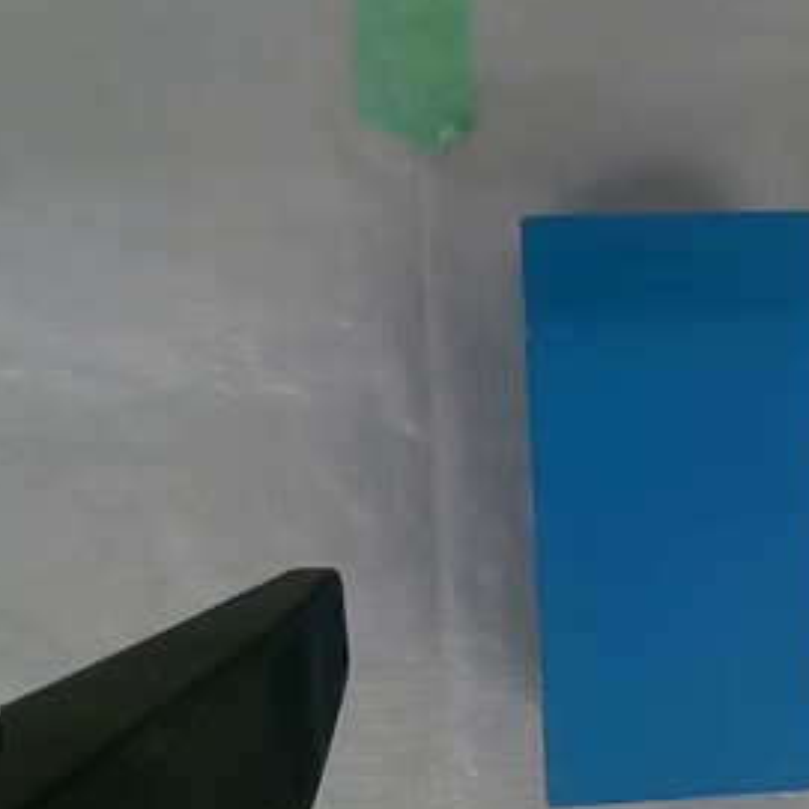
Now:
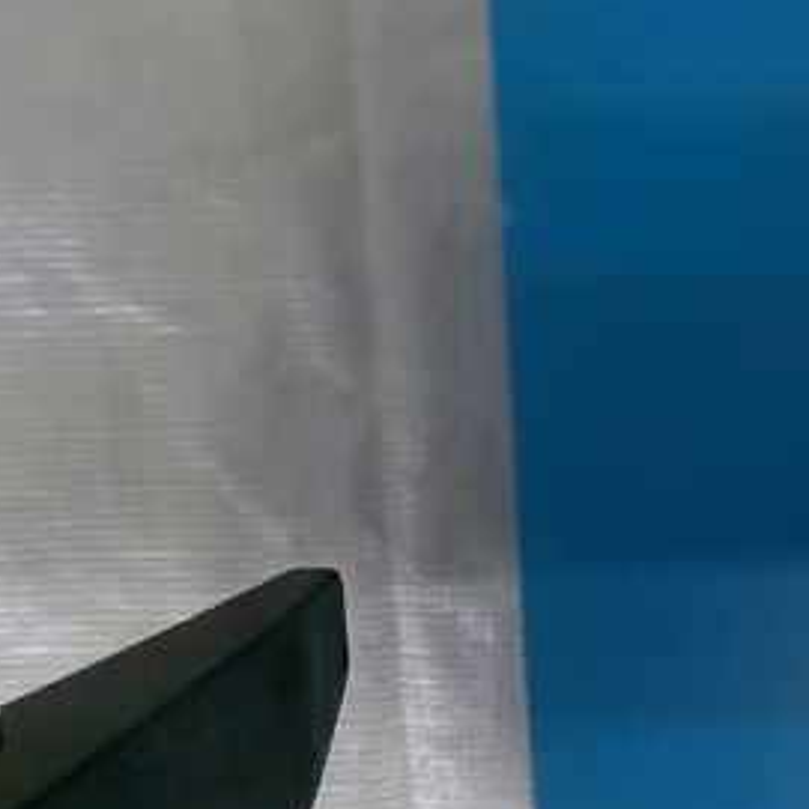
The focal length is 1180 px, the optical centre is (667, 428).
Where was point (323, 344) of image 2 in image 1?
[400, 409]
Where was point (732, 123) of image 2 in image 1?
[639, 296]
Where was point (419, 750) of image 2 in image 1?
[451, 661]
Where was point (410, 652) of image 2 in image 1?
[447, 597]
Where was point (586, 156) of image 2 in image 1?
[568, 311]
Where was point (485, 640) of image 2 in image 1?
[494, 589]
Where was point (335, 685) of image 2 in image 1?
on the gripper
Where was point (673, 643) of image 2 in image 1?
[610, 555]
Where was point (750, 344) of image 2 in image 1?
[649, 403]
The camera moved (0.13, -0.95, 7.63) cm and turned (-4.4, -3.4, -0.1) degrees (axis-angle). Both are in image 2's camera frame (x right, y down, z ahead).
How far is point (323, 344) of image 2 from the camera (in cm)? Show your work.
Match in image 1: (400, 409)
Lens distortion: small
Corrected for the turn = (400, 409) rotated by (4.4, 3.4, 0.1) degrees = (472, 318)
Shift in x = 472 − 323 = 149 px
Pixels from centre = 472 − 667 = -195 px
Depth = (focal length × move right − pixels from centre × move ahead) ÷ shift = (1180 × 0.13 − (-195) × 7.63) ÷ 149 = (153.4 − (-1487.85)) ÷ 149 = 1641.25 ÷ 149 = 11.0 cm
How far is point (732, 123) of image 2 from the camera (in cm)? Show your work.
Match in image 1: (639, 296)
Lens distortion: small
Corrected for the turn = (639, 296) rotated by (4.4, 3.4, 0.1) degrees = (709, 203)
Shift in y = 203 − 123 = 80 px
Pixels from centre = 203 − 428 = -225 px
Depth = (focal length × move down − pixels from centre × move ahead) ÷ shift = (1180 × (-0.95) − (-225) × 7.63) ÷ 80 = (-1121 − (-1716.75)) ÷ 80 = 595.75 ÷ 80 = 7.4 cm
